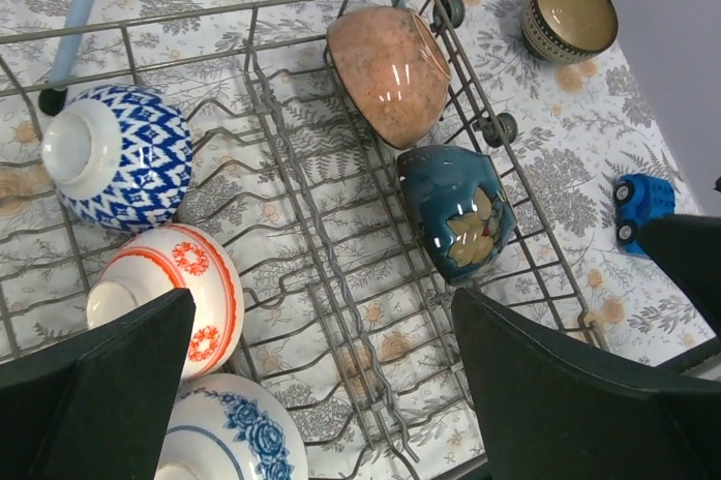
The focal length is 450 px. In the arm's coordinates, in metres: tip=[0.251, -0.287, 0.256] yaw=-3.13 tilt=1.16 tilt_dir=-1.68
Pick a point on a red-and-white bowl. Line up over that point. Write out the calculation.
Red-and-white bowl: at (210, 294)
Spot straight below the gripper: (248, 333)
Error right in the image ≈ -0.035 m
Error up in the image ≈ 0.018 m
Image right, in the arm's axes = (cos(yaw), sin(yaw)) = (cos(-3.13), sin(-3.13)) = (-1.000, -0.012)
Image up, in the arm's axes = (-sin(yaw), cos(yaw)) = (0.012, -1.000)
Move = error right · image right + error up · image up = -0.035 · (-1.000, -0.012) + 0.018 · (0.012, -1.000) = (0.035, -0.018) m
New position = tip + move = (0.251, -0.287) + (0.035, -0.018) = (0.286, -0.305) m
Distance to move = √(0.035² + (-0.018)²) = 0.039 m
Lined up already (within 0.02 m)? 0.039 ≥ 0.02, so no
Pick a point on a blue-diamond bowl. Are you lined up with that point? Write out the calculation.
Blue-diamond bowl: at (118, 155)
Spot straight below the gripper: (248, 333)
Error right in the image ≈ -0.100 m
Error up in the image ≈ 0.106 m
Image right, in the arm's axes = (cos(yaw), sin(yaw)) = (cos(-3.13), sin(-3.13)) = (-1.000, -0.012)
Image up, in the arm's axes = (-sin(yaw), cos(yaw)) = (0.012, -1.000)
Move = error right · image right + error up · image up = -0.100 · (-1.000, -0.012) + 0.106 · (0.012, -1.000) = (0.101, -0.105) m
New position = tip + move = (0.251, -0.287) + (0.101, -0.105) = (0.352, -0.392) m
Distance to move = √(0.101² + (-0.105)²) = 0.146 m
Lined up (within 0.02 m)? 0.146 ≥ 0.02, so no
